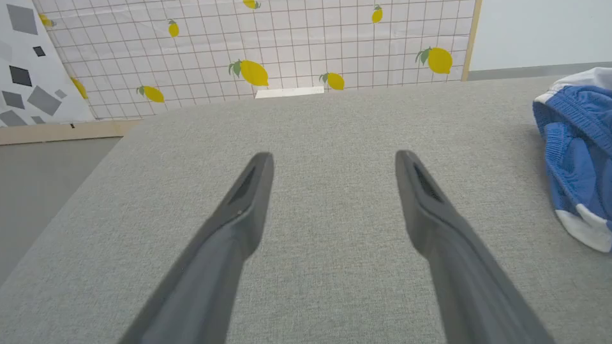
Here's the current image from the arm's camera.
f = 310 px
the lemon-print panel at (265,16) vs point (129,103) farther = point (129,103)
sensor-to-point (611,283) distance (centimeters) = 21.4
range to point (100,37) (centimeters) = 88.4
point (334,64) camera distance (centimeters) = 93.7
